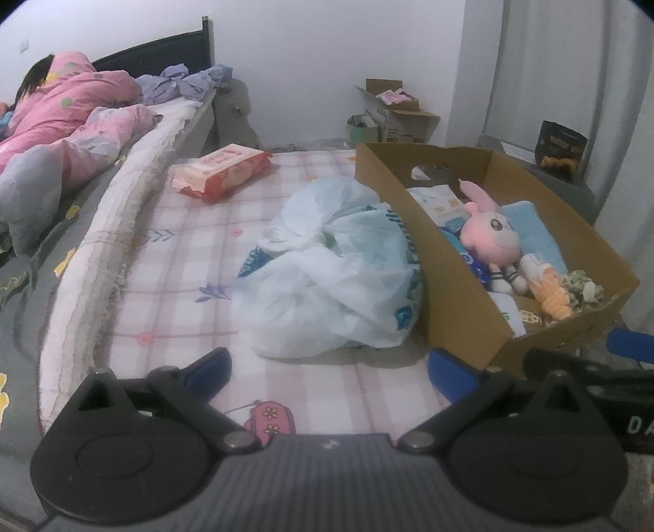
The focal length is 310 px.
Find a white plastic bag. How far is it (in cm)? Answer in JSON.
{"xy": [327, 270], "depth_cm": 26.5}
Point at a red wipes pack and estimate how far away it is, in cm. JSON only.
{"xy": [222, 171], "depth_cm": 51.6}
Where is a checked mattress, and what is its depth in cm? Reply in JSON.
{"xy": [171, 287], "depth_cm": 36.6}
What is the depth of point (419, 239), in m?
0.298
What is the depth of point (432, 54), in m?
1.396
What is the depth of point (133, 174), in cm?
49.0
